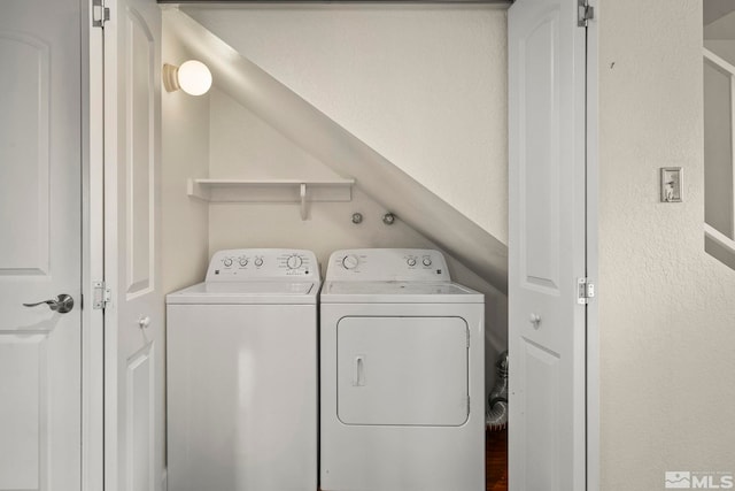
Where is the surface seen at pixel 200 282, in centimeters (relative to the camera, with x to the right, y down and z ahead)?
(-98, 22, 237)

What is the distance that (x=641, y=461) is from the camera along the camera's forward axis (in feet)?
4.35

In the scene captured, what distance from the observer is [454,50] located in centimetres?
163

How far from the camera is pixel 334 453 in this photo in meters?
1.79

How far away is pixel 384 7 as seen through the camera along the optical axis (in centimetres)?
164

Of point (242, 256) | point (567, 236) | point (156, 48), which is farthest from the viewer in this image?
point (242, 256)

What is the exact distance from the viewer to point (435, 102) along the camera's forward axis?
5.40ft

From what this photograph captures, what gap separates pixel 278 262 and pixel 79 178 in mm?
1142

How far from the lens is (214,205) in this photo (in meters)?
2.54

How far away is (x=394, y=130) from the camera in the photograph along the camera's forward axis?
1654 millimetres

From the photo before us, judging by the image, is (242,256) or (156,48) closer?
(156,48)

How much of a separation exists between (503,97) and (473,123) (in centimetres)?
16

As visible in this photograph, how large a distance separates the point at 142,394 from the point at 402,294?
3.62 ft

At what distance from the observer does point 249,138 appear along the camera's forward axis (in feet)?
8.32

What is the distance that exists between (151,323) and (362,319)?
0.86 metres

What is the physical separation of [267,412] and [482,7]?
193 cm

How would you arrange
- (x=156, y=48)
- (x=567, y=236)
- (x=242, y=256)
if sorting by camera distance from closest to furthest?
(x=567, y=236) < (x=156, y=48) < (x=242, y=256)

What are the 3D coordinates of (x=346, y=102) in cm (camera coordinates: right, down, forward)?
(-9, -58, 165)

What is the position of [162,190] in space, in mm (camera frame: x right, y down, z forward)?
(-909, -244, 1783)

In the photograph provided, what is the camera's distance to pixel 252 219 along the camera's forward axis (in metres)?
2.56

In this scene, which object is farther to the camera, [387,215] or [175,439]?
[387,215]

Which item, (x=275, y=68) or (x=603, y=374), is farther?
(x=275, y=68)

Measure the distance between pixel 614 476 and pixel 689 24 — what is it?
4.88 feet
